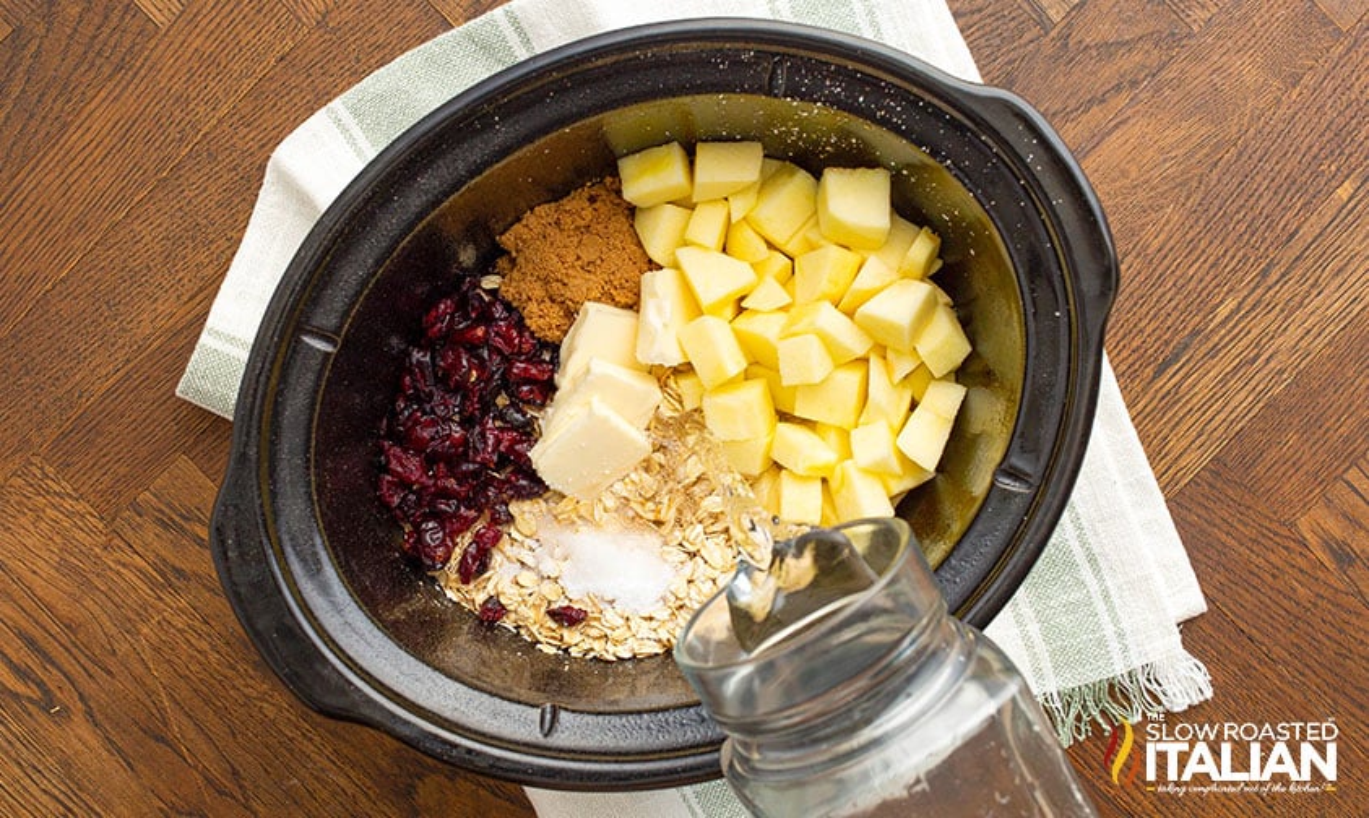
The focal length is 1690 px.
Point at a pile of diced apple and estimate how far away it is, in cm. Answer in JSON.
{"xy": [798, 323], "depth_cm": 56.5}
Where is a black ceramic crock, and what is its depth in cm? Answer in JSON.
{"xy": [458, 215], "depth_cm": 56.0}
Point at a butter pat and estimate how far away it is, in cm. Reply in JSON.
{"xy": [588, 450], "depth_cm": 56.7}
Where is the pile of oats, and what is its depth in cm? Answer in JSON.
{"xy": [632, 502], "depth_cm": 58.4}
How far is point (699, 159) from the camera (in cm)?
57.0
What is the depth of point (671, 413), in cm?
58.6
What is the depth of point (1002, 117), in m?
0.516
